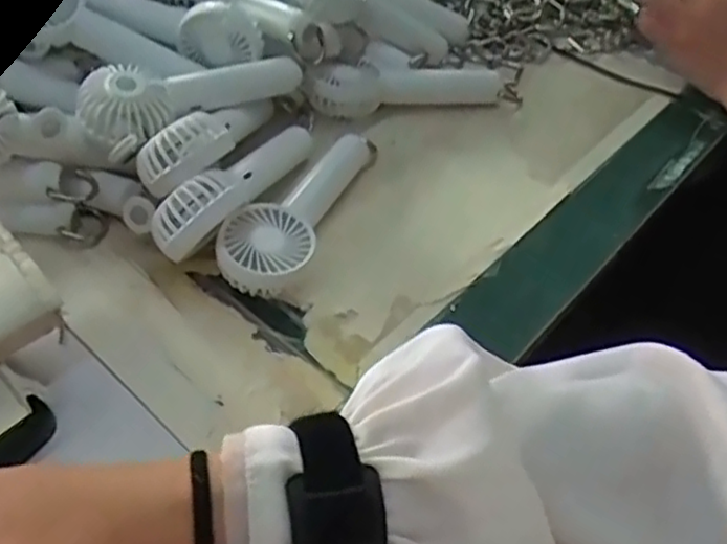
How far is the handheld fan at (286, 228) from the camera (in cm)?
45.8
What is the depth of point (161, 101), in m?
0.440
